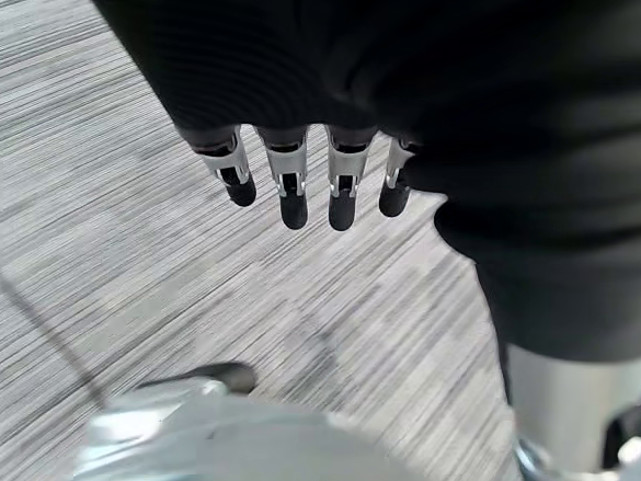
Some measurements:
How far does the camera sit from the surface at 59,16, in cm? 58.5
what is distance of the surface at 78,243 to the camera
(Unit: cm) 50.1
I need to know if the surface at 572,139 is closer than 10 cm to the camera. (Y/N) Y
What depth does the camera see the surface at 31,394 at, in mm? 431
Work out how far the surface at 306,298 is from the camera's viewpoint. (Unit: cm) 58.8
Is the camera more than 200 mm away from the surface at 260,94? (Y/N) N
